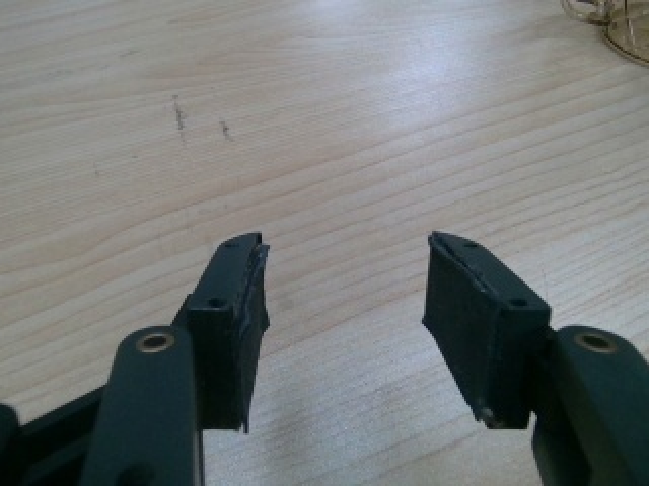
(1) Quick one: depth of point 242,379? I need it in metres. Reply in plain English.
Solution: Measured from the camera, point 242,379 is 0.080 metres away.
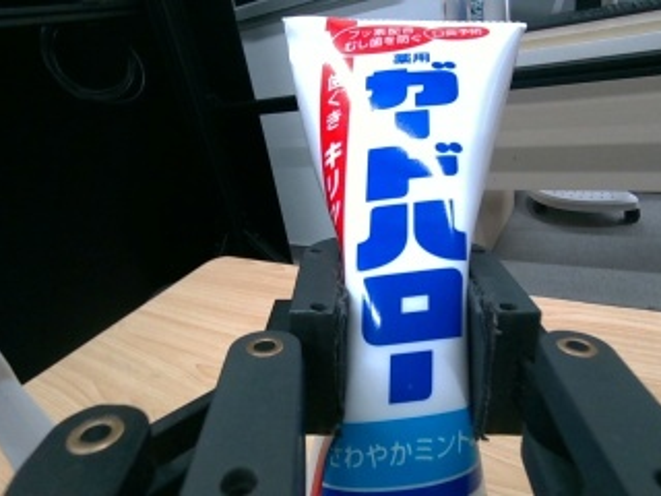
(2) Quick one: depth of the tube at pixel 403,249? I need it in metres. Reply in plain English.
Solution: Measured from the camera, the tube at pixel 403,249 is 0.085 metres away.
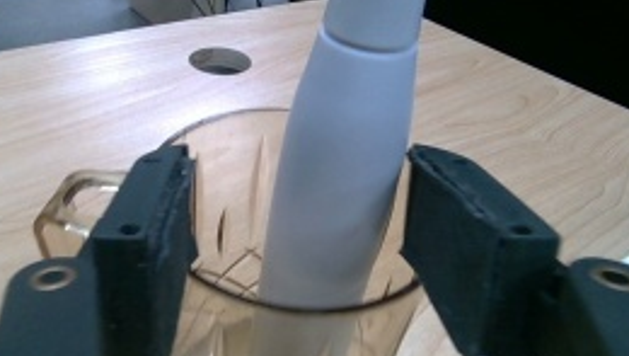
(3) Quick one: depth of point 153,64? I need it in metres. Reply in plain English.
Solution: Measured from the camera, point 153,64 is 0.387 metres away.
